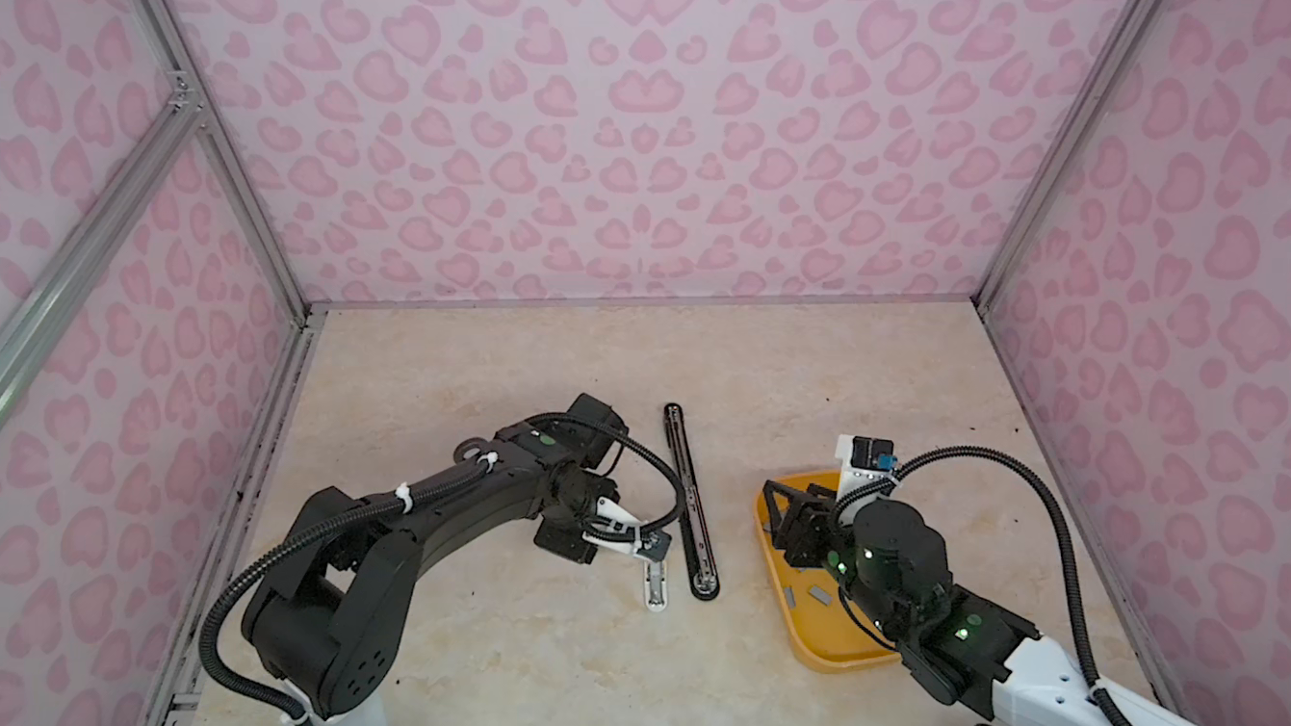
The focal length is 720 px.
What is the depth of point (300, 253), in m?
1.188
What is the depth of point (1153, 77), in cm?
89.3
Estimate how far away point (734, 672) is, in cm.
84.7
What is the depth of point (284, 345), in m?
1.246
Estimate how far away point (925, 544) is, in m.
0.584
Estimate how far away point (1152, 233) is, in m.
0.909
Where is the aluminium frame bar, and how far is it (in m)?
(175, 113), 0.911 m
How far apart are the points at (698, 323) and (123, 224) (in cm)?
80.5
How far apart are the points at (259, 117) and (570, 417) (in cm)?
64.6
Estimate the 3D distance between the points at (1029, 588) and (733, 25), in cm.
81.1
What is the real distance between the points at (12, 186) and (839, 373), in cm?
105.8
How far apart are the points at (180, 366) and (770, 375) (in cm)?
84.3
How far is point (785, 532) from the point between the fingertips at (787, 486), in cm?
9.2
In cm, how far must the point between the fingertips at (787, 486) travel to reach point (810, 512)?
11.0
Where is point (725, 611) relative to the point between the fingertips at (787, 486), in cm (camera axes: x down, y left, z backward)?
17.1, 5.6, -8.9
